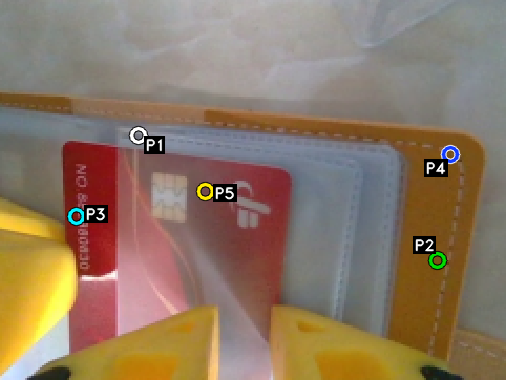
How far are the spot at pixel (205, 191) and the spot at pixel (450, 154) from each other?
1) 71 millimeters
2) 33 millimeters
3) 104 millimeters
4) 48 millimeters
4
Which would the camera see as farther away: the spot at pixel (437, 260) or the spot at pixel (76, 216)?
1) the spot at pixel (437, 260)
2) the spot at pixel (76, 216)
2
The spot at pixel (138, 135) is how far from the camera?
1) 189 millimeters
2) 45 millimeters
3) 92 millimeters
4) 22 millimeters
3
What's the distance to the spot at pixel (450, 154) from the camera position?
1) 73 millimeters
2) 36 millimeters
1
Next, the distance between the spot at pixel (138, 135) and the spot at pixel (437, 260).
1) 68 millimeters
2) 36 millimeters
1
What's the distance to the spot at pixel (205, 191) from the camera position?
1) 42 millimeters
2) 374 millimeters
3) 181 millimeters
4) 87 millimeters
4
